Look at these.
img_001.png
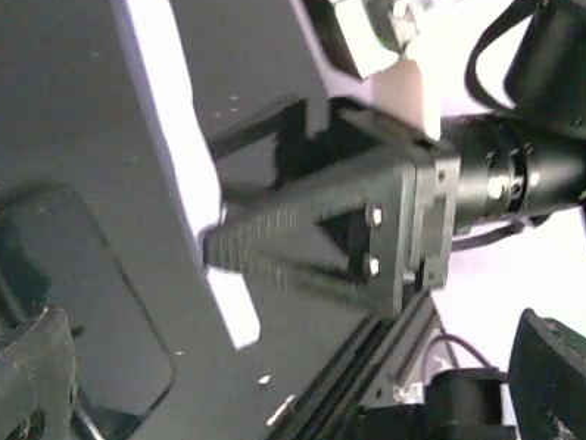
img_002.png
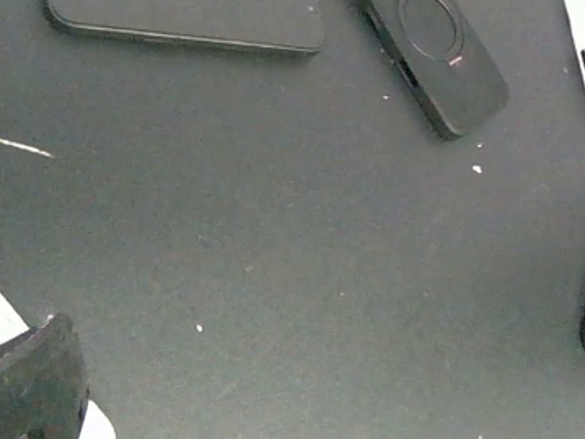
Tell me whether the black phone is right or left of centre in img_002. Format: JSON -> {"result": "right"}
